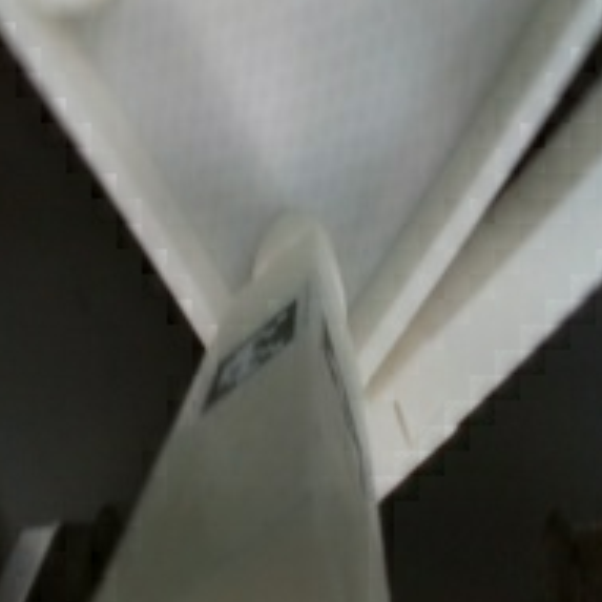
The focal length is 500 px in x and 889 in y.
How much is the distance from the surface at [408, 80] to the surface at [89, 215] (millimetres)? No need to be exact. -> 120 millimeters
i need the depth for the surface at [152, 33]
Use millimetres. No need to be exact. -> 173 millimeters
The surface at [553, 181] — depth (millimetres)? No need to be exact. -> 170 millimeters
